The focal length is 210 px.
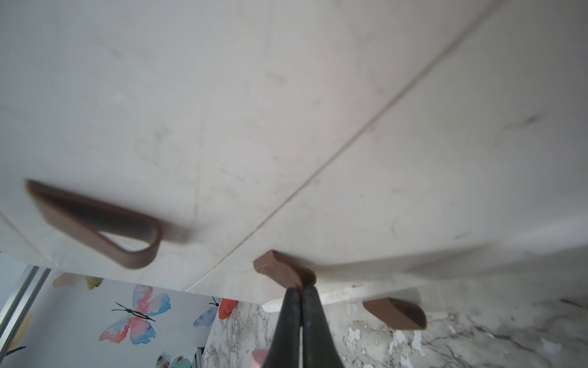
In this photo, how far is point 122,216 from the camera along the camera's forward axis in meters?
0.07

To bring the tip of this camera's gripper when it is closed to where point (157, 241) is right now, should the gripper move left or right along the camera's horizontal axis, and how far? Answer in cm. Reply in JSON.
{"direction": "left", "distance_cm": 4.8}

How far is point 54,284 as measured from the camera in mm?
464

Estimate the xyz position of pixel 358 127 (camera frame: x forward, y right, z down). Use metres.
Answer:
(0.041, 0.012, -0.010)

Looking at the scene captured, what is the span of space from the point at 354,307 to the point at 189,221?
194 millimetres

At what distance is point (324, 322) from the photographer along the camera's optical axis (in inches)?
2.80

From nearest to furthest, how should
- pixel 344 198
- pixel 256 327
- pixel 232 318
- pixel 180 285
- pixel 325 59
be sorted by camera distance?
pixel 325 59 → pixel 344 198 → pixel 180 285 → pixel 256 327 → pixel 232 318

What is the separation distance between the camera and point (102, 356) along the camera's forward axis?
1.596 ft

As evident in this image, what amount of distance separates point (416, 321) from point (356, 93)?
0.484ft

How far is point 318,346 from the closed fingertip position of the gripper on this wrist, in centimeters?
3.5

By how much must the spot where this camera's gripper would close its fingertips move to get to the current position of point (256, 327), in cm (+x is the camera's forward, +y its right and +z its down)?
(25.7, -6.7, 18.1)

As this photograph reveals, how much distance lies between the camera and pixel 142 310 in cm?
53.4

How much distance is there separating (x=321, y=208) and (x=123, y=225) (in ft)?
0.21

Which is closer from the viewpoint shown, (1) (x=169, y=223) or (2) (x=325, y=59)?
(2) (x=325, y=59)

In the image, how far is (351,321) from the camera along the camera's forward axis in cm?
20.3

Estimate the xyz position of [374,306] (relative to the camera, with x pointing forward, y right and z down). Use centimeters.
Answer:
(13.1, 5.0, 7.3)

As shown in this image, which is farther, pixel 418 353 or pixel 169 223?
pixel 418 353

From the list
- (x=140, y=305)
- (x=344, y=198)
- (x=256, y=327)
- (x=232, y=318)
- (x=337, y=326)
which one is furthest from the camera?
(x=140, y=305)

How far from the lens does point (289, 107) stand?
0.126 feet

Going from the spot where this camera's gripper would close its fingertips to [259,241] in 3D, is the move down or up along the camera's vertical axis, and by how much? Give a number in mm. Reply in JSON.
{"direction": "up", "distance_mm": 28}

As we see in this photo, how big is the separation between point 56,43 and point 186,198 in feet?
0.12

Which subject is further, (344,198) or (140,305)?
(140,305)

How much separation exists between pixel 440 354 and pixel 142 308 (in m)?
0.67

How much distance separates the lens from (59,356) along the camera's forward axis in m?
0.45

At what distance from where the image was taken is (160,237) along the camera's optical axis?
0.233 feet

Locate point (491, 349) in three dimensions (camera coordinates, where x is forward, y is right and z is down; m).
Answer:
(0.120, 0.114, 0.090)

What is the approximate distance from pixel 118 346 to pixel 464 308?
719 millimetres
